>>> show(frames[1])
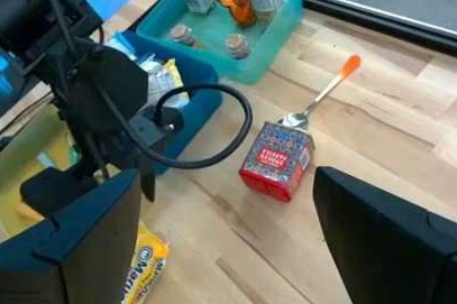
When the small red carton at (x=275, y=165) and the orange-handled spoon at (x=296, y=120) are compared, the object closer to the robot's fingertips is the small red carton.
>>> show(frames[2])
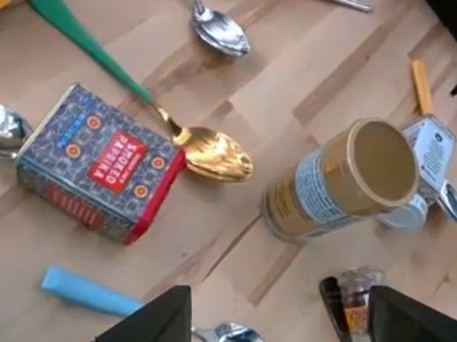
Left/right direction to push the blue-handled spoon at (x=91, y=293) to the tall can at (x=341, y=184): right.
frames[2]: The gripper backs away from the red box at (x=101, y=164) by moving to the right.
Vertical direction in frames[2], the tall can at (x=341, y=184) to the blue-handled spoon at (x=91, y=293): down.
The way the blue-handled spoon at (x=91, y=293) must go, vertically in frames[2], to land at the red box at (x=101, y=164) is up.
